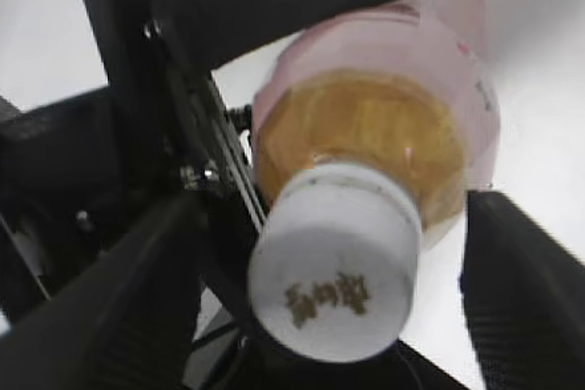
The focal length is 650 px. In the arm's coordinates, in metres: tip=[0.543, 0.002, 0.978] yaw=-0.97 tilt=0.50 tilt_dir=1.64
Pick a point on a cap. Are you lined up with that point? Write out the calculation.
Cap: pixel (333, 261)
Going straight down, the gripper lands at: (331, 239)
Offset right in the picture ≈ 0.009 m
Offset up in the picture ≈ 0.004 m
Picture right, in the arm's axes = (cos(yaw), sin(yaw)) = (cos(-0.97), sin(-0.97)) = (0.565, -0.825)
Picture up, in the arm's axes = (-sin(yaw), cos(yaw)) = (0.825, 0.565)
Move = offset right × picture right + offset up × picture up = 0.009 × (0.565, -0.825) + 0.004 × (0.825, 0.565) = (0.008, -0.005) m
Goal = tip + move = (0.543, 0.002) + (0.008, -0.005) = (0.551, -0.003) m
Distance to move = √(0.008² + (-0.005)²) = 0.009 m
Lined up (within 0.02 m)? 0.009 < 0.02, so yes
